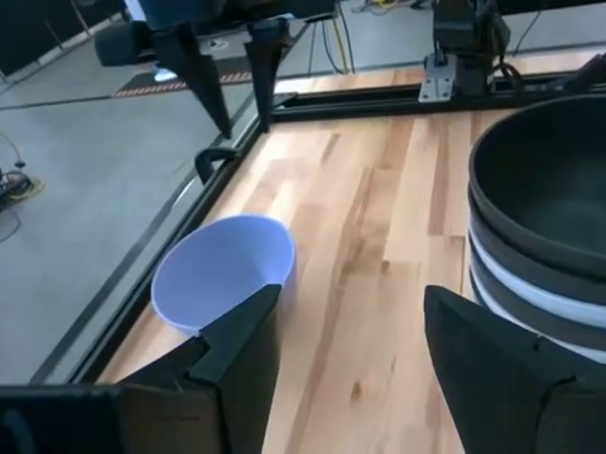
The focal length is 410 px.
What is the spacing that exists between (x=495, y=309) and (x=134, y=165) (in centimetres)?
290.2

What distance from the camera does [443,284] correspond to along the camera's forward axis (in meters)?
0.417

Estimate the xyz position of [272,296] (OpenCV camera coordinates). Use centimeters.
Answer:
(-0.7, 1.7, 9.7)

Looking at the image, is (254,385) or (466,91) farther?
(466,91)

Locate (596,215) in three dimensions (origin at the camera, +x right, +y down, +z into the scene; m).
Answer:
(0.198, -0.008, 0.267)

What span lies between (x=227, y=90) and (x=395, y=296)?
10.583 feet

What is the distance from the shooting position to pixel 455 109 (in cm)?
64.6

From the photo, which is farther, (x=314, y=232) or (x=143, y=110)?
(x=143, y=110)

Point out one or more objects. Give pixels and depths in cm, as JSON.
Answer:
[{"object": "lavender bowl", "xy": [225, 264], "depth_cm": 47.5}]

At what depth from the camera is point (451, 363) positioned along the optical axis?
0.282 feet

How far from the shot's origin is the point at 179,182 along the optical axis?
8.287 ft

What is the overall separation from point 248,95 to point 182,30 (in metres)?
3.007

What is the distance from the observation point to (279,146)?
0.704 metres

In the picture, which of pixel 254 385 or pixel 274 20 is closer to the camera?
pixel 254 385

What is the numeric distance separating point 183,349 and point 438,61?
0.745m

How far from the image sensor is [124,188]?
8.668ft

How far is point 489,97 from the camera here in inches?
24.33

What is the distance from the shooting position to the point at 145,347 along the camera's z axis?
1.499 ft
